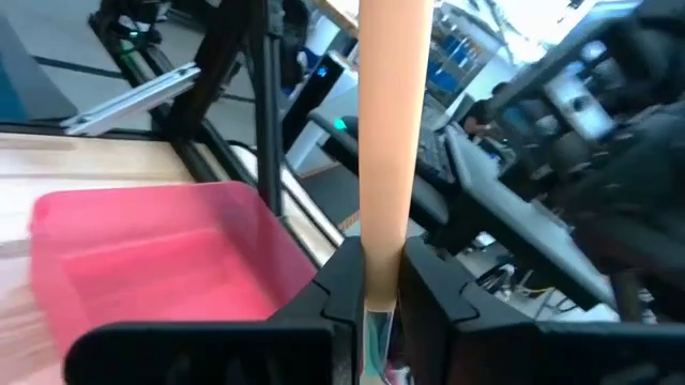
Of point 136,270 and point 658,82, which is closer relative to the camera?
point 658,82

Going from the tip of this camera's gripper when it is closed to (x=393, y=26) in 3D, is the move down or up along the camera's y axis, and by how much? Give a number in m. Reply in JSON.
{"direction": "up", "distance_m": 0.050}

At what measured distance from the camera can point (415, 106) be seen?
0.243ft

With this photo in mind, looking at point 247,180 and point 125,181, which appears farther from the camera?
point 247,180

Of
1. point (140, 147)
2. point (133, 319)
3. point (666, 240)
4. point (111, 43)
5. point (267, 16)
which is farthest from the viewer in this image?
point (111, 43)

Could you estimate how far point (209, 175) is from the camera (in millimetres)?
423

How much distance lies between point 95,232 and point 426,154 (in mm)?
757

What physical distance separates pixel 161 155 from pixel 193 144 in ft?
0.13

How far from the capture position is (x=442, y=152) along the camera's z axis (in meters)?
1.05

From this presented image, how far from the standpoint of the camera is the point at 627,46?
0.429ft

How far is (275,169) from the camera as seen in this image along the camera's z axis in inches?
14.06

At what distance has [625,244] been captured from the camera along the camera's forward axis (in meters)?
0.13

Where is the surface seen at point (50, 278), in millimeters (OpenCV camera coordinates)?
(-187, 54, 217)

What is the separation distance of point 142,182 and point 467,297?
0.39 metres

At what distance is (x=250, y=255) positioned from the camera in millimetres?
363

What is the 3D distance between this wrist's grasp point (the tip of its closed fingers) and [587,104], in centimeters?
10.9

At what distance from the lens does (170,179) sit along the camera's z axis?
1.317 feet

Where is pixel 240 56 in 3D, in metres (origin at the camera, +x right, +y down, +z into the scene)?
(-0.121, -0.158, 0.393)

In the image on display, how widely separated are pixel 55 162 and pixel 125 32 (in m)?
0.27

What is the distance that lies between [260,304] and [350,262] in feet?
0.94

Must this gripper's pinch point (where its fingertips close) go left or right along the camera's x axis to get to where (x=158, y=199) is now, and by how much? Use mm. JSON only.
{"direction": "left", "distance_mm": 165}

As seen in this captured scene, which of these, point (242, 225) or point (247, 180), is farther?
point (247, 180)

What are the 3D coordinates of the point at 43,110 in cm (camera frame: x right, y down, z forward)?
(-31.0, -8.6, 35.0)

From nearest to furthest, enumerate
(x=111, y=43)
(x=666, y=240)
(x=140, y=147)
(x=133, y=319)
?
(x=666, y=240) → (x=133, y=319) → (x=140, y=147) → (x=111, y=43)

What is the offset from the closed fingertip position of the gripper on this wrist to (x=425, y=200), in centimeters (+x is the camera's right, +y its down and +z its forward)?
(15.8, -0.5, 61.9)

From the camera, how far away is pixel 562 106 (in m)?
0.14

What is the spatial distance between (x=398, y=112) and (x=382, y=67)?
10 mm
